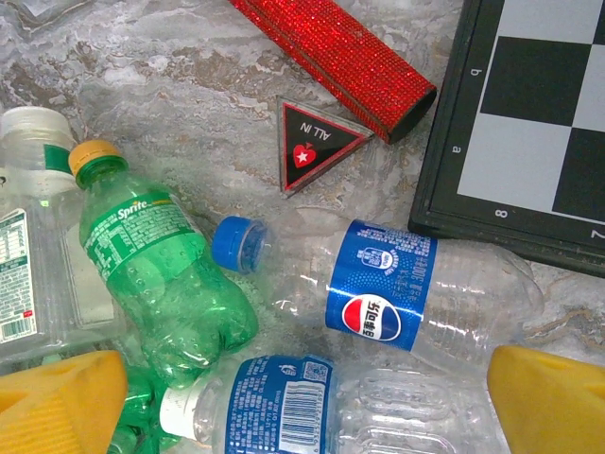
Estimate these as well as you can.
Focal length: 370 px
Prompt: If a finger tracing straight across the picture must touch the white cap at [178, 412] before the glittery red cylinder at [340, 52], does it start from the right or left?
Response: left

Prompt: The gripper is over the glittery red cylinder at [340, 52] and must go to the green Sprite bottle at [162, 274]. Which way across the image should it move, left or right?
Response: left

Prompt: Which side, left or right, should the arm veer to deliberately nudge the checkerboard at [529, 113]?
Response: right

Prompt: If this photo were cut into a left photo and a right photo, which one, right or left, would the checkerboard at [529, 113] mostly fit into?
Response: right

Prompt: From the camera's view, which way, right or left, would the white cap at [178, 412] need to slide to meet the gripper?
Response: right

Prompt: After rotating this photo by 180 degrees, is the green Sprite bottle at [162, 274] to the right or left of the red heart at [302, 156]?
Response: right

